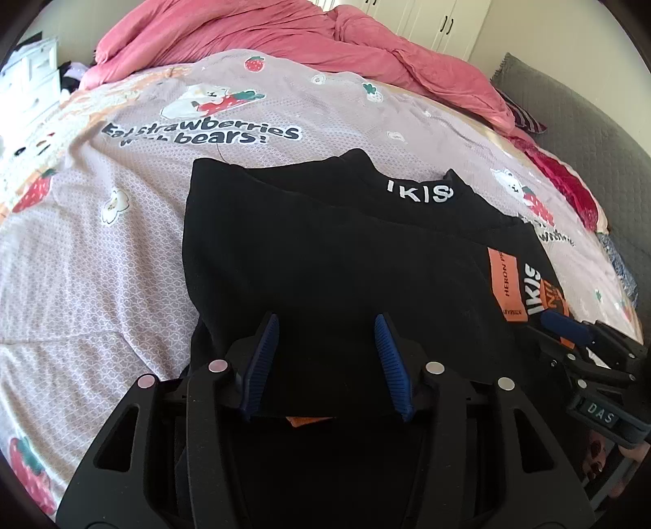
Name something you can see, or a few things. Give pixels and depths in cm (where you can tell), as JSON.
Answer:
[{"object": "grey padded panel", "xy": [577, 134]}, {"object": "bed sheet", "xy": [122, 252], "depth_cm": 11.8}]

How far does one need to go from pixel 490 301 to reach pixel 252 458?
0.181 meters

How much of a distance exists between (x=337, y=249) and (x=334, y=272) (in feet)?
0.054

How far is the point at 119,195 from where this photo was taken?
135mm

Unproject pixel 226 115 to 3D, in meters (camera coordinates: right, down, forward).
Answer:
(-0.118, -0.172, 0.248)

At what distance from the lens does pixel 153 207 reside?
0.476 feet

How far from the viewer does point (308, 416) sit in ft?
0.303

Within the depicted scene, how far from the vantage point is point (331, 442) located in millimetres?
90

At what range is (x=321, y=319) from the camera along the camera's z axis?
0.120m

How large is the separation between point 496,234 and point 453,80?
36.94 inches

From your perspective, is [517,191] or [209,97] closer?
[209,97]

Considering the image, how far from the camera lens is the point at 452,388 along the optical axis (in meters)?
0.062

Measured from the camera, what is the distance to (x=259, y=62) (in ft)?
1.375

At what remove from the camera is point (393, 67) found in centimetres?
69.7

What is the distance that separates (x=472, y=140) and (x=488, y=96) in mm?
657

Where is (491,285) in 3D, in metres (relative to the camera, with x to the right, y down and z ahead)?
(0.137, 0.022, 0.174)

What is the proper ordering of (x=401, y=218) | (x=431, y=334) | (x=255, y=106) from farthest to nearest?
(x=255, y=106) > (x=401, y=218) > (x=431, y=334)

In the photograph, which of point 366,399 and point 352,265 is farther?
point 352,265
